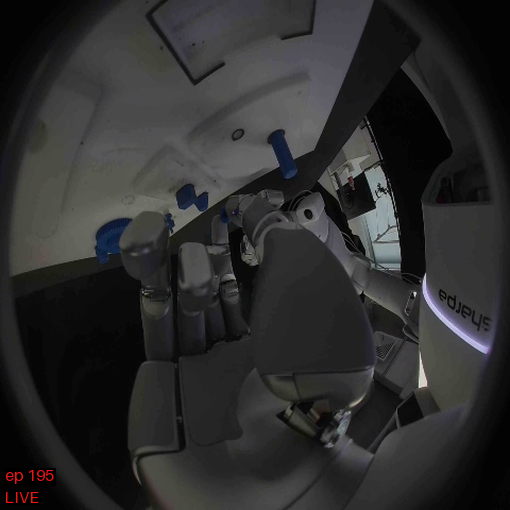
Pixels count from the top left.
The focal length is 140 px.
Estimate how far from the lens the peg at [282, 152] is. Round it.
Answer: Around 13 cm.
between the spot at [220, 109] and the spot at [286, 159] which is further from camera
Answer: I'd go with the spot at [286, 159].
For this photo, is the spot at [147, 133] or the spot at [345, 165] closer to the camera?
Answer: The spot at [147, 133] is the nearer one.
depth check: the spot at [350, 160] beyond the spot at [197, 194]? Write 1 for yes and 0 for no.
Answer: 1
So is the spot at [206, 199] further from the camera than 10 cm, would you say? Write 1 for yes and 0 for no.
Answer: 1
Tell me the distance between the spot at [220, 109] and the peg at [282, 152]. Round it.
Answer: Around 7 cm, point to point.
